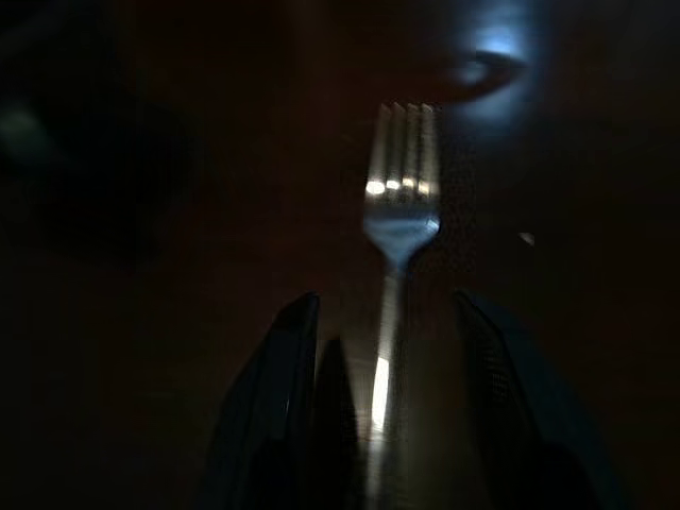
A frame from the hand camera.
> From where the camera is, is pixel 553,400 the more distant one compared to pixel 377,114?
no
> Is pixel 409,415 out past 0.18 m from the camera?
no
> Need depth of pixel 509,177 from the camera. In metres, please.
approx. 0.152 m
> Which of pixel 269,233 and pixel 242,487 is at the front, depth-wise?
pixel 242,487
> Estimate the distance between the camera and pixel 410,479. In metres, please.
approx. 0.099 m
